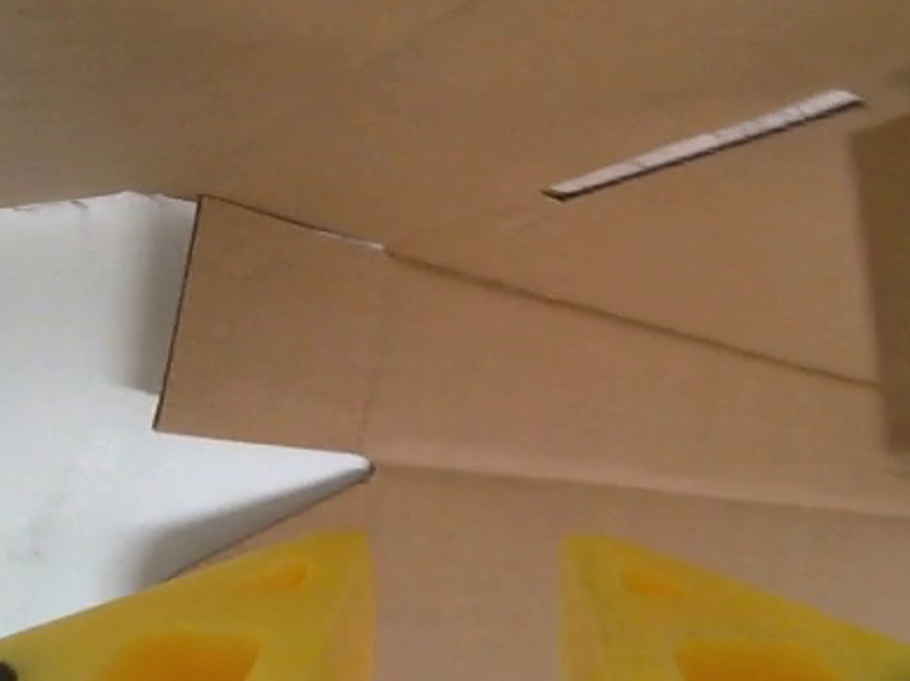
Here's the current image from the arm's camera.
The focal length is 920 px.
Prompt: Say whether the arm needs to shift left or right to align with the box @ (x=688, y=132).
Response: right

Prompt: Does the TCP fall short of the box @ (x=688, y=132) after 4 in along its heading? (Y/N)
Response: N

